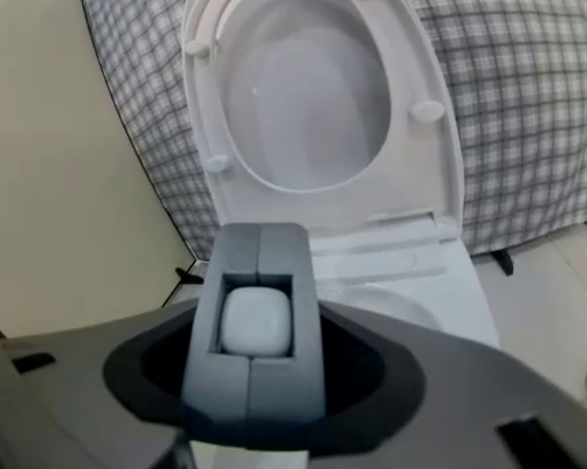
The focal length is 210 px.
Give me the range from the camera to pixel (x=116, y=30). In camera coordinates, pixel (x=116, y=30) has a depth of 38.5 centimeters.
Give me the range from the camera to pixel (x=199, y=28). In camera coordinates, pixel (x=199, y=28) has a depth of 19.4 centimeters.
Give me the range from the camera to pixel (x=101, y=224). In camera coordinates, pixel (x=101, y=224) has a depth of 64.0 centimeters.
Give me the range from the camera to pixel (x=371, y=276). In camera coordinates, pixel (x=371, y=276) has a depth of 27.9 centimeters.
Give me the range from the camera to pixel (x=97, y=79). In camera coordinates, pixel (x=97, y=79) has a depth of 51.7 centimeters.
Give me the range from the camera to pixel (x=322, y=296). In camera coordinates, pixel (x=322, y=296) has a depth of 31.1 centimeters.
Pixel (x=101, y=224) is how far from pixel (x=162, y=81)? The Euclidean distance from pixel (x=162, y=81) to pixel (x=101, y=224) measures 63.2 centimeters.
